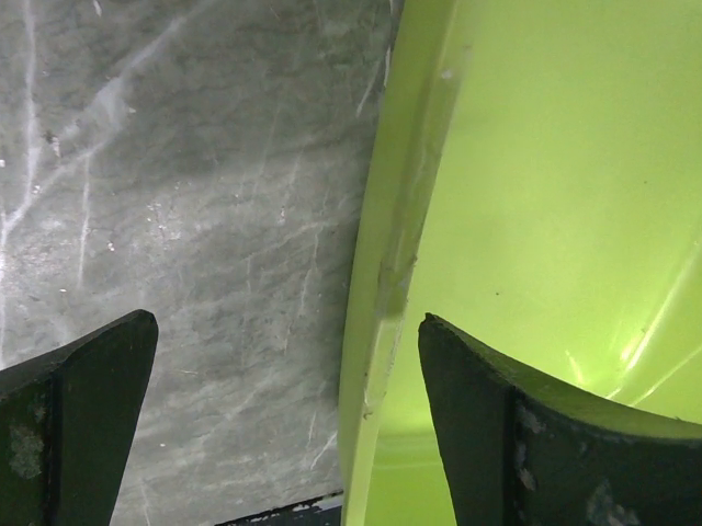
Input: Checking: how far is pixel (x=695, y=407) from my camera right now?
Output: 34.8 cm
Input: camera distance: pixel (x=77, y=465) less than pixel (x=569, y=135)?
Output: yes
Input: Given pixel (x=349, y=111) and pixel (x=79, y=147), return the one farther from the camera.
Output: pixel (x=349, y=111)
